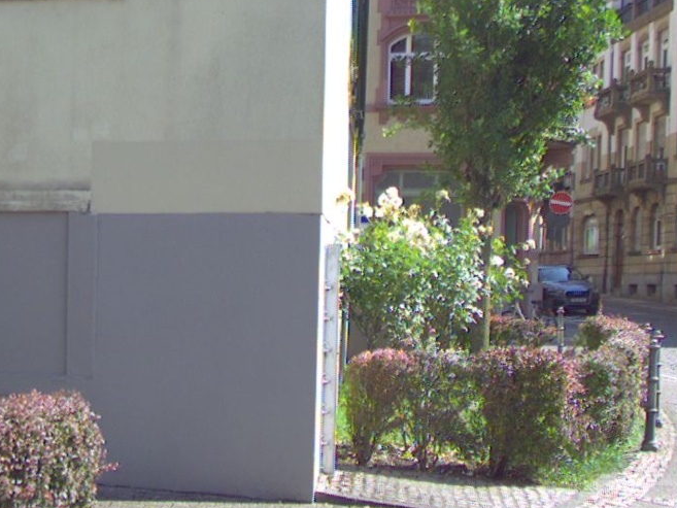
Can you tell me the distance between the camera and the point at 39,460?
6312 mm

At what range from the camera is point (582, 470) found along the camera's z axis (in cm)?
780

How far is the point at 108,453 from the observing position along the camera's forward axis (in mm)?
6300

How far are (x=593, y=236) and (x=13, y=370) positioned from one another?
4778cm

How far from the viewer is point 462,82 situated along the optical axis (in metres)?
12.4

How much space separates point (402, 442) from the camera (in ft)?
27.1

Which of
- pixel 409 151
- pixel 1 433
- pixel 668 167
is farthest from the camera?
pixel 668 167

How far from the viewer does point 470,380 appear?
24.5 ft

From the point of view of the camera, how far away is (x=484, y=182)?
13.0 m

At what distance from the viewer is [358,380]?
7422 mm

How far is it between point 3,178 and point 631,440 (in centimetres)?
553

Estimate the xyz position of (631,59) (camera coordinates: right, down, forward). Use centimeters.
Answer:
(1231, -807, 4867)

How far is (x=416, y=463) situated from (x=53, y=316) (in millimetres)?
2842

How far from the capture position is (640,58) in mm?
47111

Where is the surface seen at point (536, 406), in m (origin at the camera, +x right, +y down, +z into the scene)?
(1.29, 1.01, 7.33)

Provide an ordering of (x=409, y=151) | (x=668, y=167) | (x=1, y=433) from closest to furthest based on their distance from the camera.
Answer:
(x=1, y=433), (x=409, y=151), (x=668, y=167)

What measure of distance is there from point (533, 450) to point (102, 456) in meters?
3.42

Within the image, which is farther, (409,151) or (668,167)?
(668,167)

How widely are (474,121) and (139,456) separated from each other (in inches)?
279

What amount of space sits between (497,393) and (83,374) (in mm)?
2850

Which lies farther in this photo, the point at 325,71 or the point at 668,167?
the point at 668,167

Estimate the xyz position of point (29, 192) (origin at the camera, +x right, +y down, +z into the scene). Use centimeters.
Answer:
(-199, -39, 638)
